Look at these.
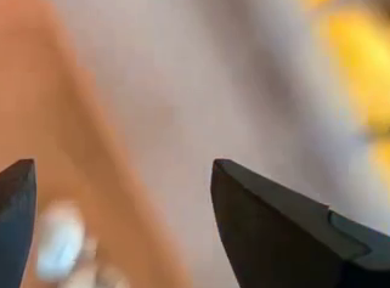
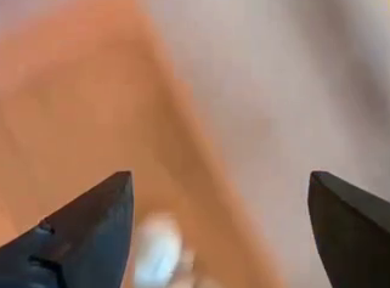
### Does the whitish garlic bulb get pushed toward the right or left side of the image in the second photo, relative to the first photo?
Right.

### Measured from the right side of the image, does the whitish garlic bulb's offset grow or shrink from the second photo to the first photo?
Grow.

